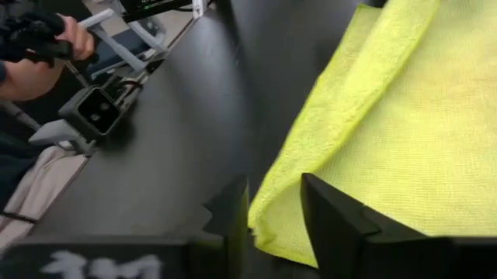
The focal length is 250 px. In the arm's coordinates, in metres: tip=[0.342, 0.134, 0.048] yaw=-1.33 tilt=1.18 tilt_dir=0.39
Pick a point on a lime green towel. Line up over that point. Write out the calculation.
Lime green towel: pixel (392, 136)
Spot straight below the gripper: (298, 237)
Gap right in the picture ≈ 0.074 m
Gap up in the picture ≈ 0.063 m
Picture right, in the arm's axes = (cos(yaw), sin(yaw)) = (cos(-1.33), sin(-1.33)) = (0.238, -0.971)
Picture up, in the arm's axes = (-sin(yaw), cos(yaw)) = (0.971, 0.238)
Move = gap right × picture right + gap up × picture up = 0.074 × (0.238, -0.971) + 0.063 × (0.971, 0.238) = (0.079, -0.057) m
New position = tip + move = (0.342, 0.134) + (0.079, -0.057) = (0.421, 0.077) m
Distance to move = √(0.079² + (-0.057)²) = 0.097 m
Lined up already (within 0.02 m)? 0.097 ≥ 0.02, so no
